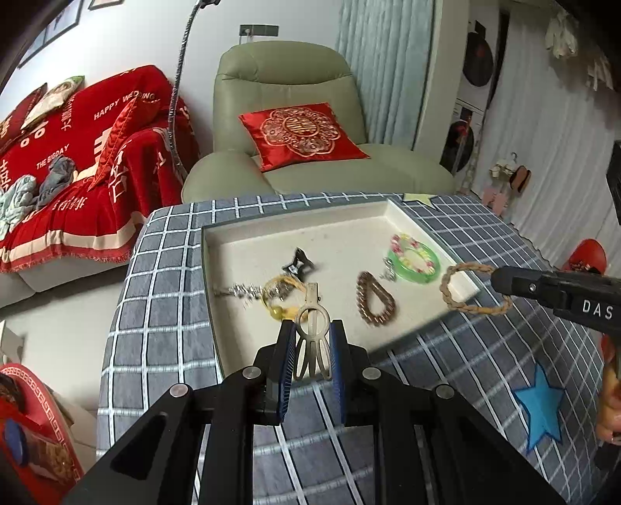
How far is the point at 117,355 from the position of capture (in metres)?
0.166

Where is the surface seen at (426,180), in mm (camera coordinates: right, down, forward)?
(410, -309, 758)

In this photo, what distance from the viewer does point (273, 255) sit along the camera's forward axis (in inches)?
11.46

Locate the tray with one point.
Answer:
(217, 310)

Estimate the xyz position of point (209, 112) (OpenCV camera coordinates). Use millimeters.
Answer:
(-636, -932, 1144)

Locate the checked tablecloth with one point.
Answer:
(155,295)

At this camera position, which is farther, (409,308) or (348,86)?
(348,86)

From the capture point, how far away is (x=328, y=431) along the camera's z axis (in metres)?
0.155

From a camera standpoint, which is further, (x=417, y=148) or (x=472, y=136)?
(x=472, y=136)

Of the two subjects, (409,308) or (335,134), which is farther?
(335,134)

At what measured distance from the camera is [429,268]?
11.43 inches

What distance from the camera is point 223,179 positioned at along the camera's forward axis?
1.906 feet

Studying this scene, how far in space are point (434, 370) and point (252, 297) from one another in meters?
0.200

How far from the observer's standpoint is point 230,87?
2.743 feet

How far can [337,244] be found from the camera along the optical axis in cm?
31.5

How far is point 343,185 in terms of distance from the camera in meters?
0.676

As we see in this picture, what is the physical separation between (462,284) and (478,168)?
2377 mm

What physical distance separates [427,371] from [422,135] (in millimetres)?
1260

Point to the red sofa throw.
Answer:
[78, 155]

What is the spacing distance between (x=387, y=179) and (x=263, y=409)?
0.779 metres
